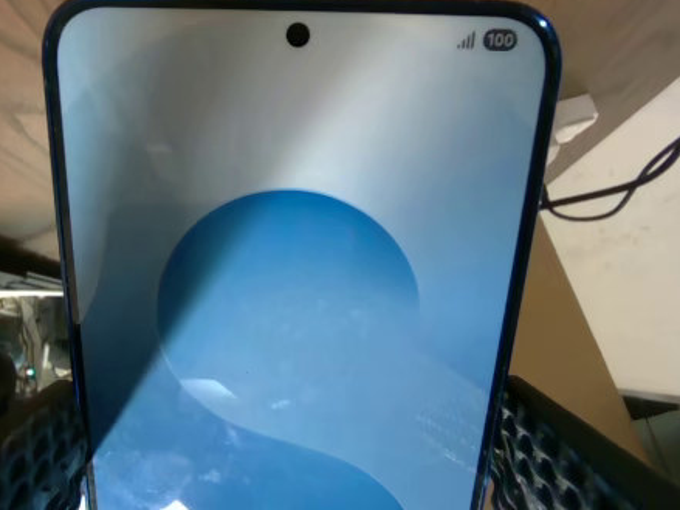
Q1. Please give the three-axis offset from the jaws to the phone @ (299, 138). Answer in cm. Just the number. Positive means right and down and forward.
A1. 0.5, -5.2, 0.2

